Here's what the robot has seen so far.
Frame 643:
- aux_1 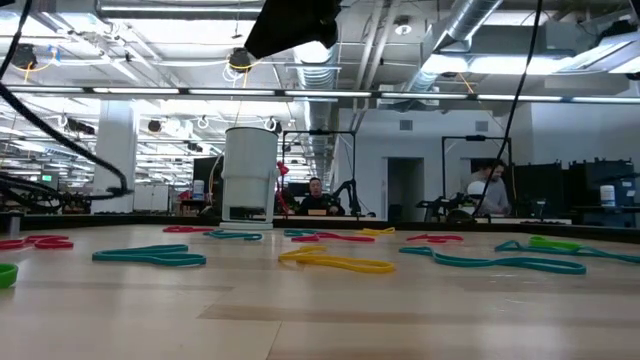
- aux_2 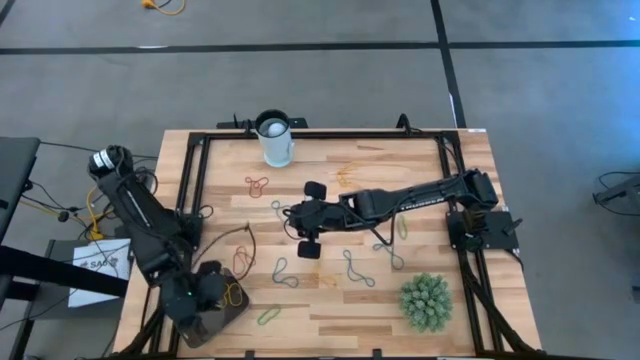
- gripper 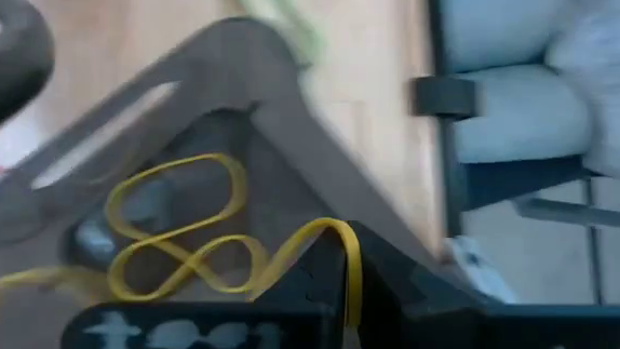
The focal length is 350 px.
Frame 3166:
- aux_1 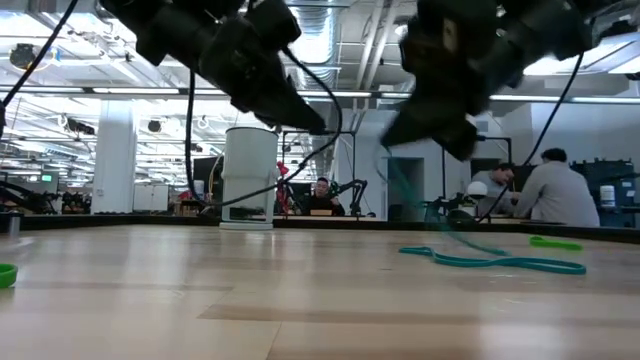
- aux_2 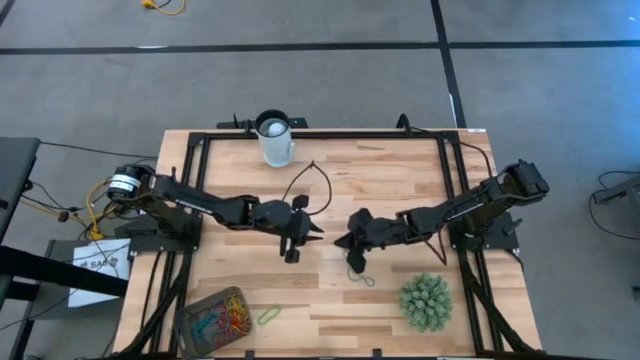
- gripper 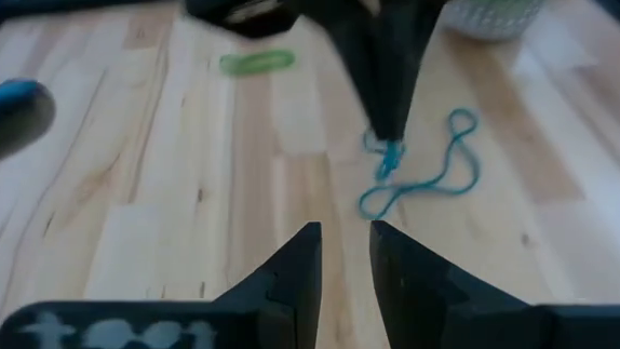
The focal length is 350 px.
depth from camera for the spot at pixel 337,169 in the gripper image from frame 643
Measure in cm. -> Roughly 22.0 centimetres.
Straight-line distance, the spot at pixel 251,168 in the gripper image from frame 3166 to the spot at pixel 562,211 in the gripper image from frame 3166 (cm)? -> Roughly 23.0 centimetres.
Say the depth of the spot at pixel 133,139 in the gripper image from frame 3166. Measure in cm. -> Roughly 31.7 centimetres.
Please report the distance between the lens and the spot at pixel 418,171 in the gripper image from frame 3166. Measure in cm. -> Roughly 26.8 centimetres.
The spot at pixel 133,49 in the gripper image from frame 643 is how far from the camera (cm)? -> Roughly 18.6 centimetres.
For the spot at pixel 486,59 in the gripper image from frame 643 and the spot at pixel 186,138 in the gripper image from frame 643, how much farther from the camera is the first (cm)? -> Roughly 38.9 centimetres.
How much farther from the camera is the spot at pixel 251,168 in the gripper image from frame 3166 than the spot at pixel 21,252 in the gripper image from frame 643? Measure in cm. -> 12.0 centimetres.
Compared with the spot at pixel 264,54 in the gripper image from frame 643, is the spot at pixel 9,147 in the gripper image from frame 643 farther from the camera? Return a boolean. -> False
